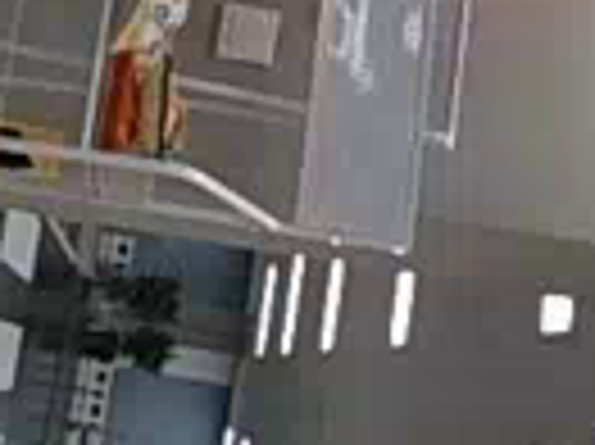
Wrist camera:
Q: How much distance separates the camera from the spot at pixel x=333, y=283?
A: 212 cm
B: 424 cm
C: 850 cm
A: C
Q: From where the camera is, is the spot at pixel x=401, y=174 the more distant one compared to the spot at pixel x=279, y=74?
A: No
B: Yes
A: A
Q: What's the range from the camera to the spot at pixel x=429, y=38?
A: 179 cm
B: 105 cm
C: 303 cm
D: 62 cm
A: A
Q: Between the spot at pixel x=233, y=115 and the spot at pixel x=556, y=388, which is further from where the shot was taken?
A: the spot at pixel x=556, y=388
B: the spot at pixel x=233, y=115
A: A
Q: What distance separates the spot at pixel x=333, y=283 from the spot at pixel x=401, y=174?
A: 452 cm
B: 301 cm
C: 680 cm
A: C
